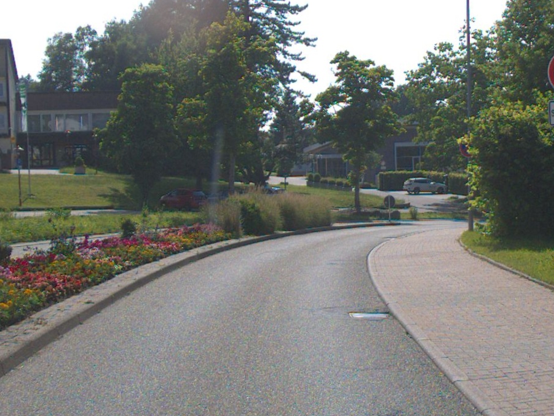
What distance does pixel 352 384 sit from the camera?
7.70m

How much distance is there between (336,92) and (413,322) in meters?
48.0

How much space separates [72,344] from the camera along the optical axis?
32.2 ft

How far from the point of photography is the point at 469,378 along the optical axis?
7.78 meters

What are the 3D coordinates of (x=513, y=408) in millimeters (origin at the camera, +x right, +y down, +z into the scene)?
(1617, 1308, 6740)

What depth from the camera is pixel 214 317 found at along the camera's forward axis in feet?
38.5

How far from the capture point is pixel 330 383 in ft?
25.5

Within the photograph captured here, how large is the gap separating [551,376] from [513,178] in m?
14.8

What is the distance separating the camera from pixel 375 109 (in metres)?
58.2

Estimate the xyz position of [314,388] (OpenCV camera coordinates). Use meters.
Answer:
(0.29, 1.31, 7.62)

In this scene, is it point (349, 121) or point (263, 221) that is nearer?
point (263, 221)

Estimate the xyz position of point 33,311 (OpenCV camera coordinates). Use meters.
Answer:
(-2.60, 1.06, 10.88)

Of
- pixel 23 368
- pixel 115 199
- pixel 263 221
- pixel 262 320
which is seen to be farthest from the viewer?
pixel 115 199

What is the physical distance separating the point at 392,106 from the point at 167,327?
2000 inches

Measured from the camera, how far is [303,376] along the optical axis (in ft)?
26.4

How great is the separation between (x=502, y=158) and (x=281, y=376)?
14.9 meters

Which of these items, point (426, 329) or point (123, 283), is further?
point (123, 283)

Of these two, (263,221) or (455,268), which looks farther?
(263,221)

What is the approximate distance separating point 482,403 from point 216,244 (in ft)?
60.0

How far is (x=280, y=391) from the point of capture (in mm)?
7478

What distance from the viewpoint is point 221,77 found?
45737 millimetres

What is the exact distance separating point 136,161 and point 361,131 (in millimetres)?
15169

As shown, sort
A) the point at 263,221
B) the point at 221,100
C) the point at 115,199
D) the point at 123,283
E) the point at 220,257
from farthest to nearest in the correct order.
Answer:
the point at 115,199 → the point at 221,100 → the point at 263,221 → the point at 220,257 → the point at 123,283
